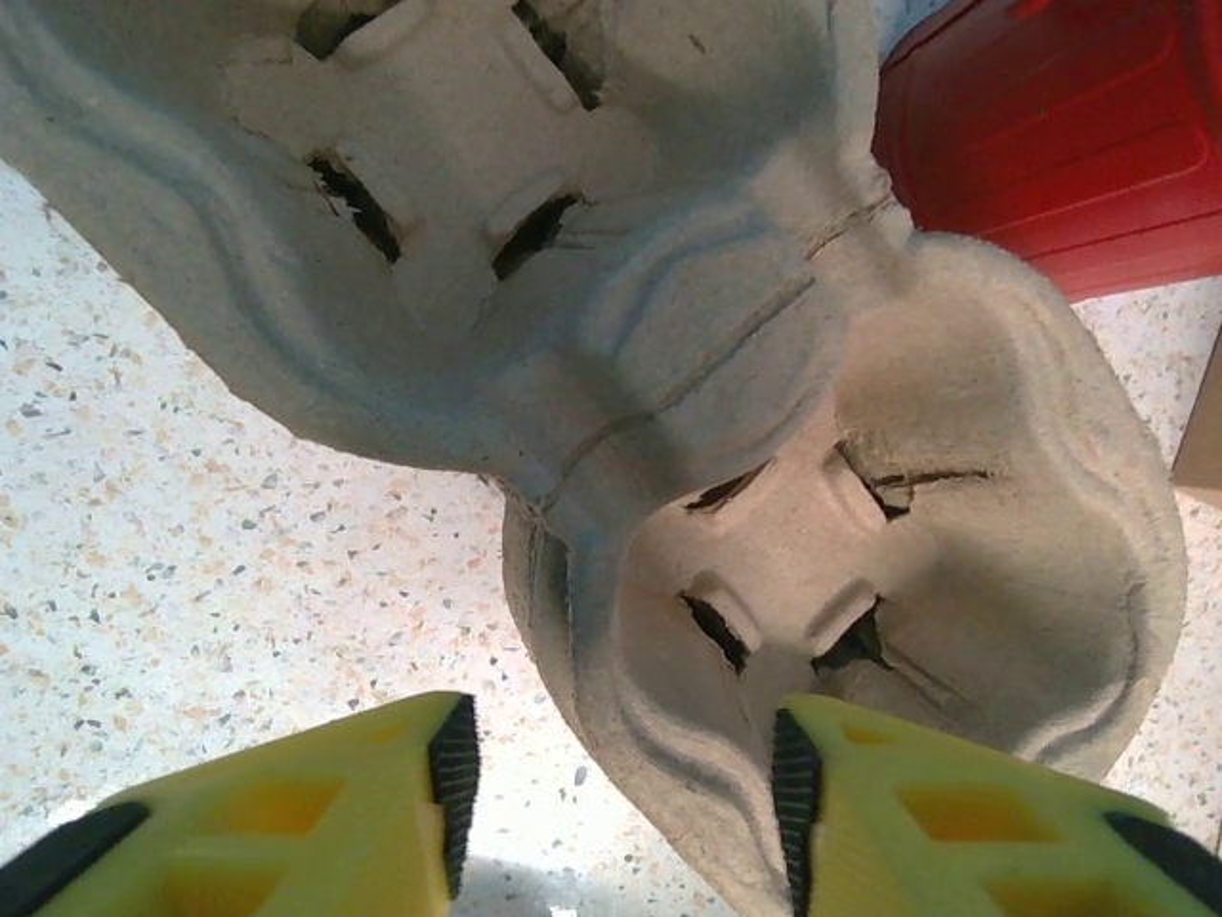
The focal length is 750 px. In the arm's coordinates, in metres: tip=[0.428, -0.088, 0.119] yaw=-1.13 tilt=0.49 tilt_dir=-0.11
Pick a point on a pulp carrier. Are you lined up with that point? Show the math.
Pulp carrier: pixel (898, 516)
Going straight down, the gripper lands at: (602, 701)
Gap right in the image ≈ 0.075 m
Gap up in the image ≈ 0.018 m
Image right, in the arm's axes = (cos(yaw), sin(yaw)) = (cos(-1.13), sin(-1.13)) = (0.427, -0.904)
Image up, in the arm's axes = (-sin(yaw), cos(yaw)) = (0.904, 0.427)
Move = gap right × image right + gap up × image up = 0.075 × (0.427, -0.904) + 0.018 × (0.904, 0.427) = (0.048, -0.060) m
Target = tip + move = (0.428, -0.088) + (0.048, -0.060) = (0.476, -0.148) m
Distance to move = √(0.048² + (-0.060)²) = 0.077 m
Lined up (within 0.02 m)? 0.077 ≥ 0.02, so no
